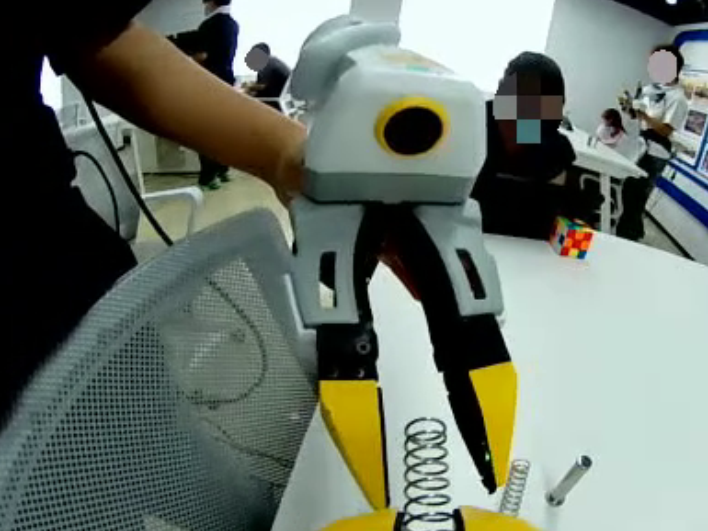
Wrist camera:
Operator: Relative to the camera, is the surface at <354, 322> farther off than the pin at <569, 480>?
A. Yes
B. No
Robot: B
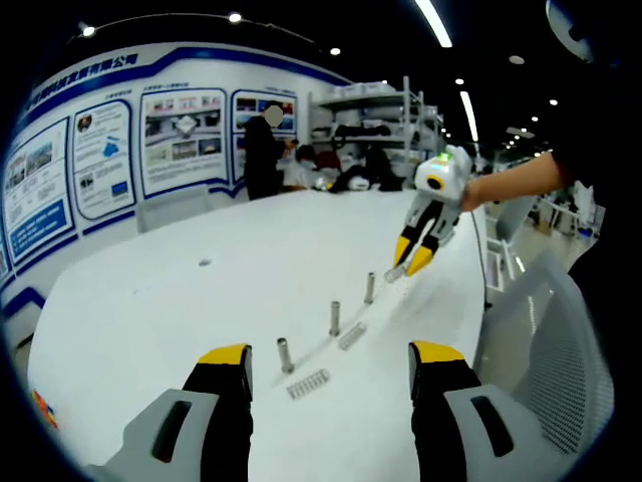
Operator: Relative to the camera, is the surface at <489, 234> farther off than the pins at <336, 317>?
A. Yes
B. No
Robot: A
